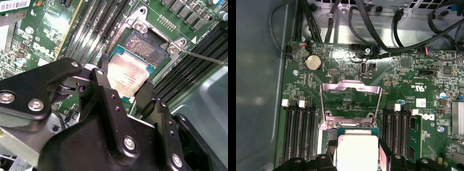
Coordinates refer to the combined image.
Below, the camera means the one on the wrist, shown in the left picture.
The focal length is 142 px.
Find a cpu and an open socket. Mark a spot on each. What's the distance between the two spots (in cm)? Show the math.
Cpu: pixel (128, 73), depth ≈ 14.2 cm
Open socket: pixel (147, 46), depth ≈ 15.8 cm
Gap in the image plane ≈ 3.9 cm
Depth gap = 15.8 - 14.2 = 1.6 cm
Total distance = √(gap in the image plane² + depth gap²) = √(3.9² + 1.6²) = 4.2 cm
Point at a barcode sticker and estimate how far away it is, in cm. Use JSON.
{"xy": [14, 5], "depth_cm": 10.0}
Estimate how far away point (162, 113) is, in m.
0.102
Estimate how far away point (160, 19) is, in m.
0.144
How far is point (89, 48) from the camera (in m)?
0.163
